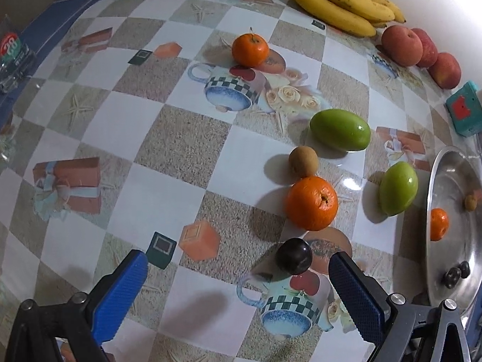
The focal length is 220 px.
Between the dark plum and the smaller orange, which is nearer the lens?
dark plum
Could you tell me whether the dark plum would fit into a gap 0.012 meters wide? Return a boolean.
False
Please tell me the depth of the small brown fruit as seen from the camera. Report lengths in metres.
0.160
